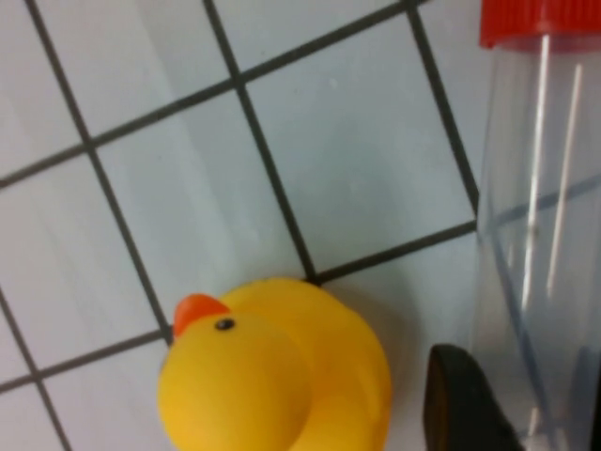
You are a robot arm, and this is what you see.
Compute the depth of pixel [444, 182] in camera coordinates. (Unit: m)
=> 0.149 meters.
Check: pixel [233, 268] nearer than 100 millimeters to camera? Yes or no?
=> No.
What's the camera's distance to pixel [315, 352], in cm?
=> 13.0 centimeters.
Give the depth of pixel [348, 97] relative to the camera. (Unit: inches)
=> 5.9 inches.
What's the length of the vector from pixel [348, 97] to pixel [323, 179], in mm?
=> 23 millimeters.
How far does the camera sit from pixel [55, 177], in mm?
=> 166 millimeters.
